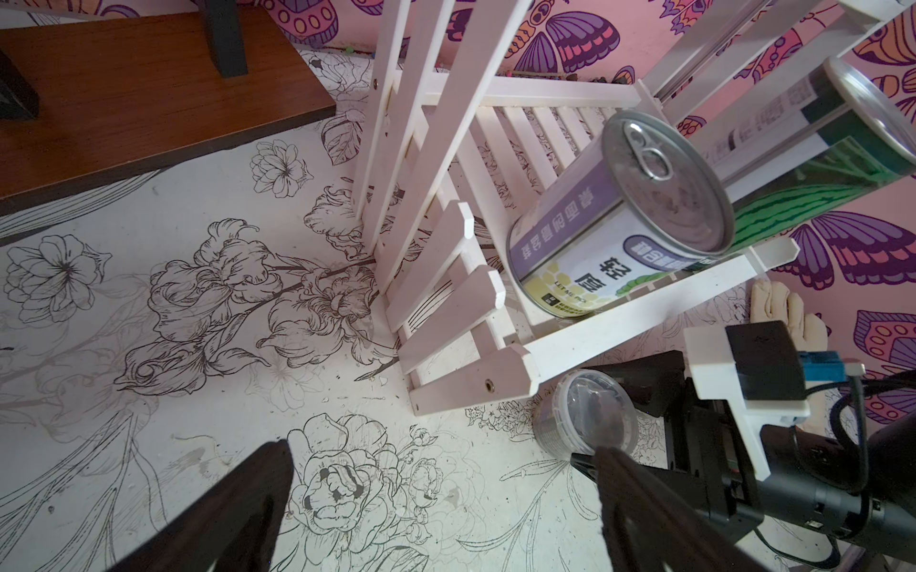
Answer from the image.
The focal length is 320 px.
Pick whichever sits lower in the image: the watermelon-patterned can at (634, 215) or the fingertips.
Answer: the fingertips
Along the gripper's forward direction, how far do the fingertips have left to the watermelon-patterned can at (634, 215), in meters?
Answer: 0.064 m
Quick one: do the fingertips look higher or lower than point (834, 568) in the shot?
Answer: higher
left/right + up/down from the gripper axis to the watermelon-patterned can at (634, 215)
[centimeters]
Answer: right 7.7 cm, then up 5.1 cm
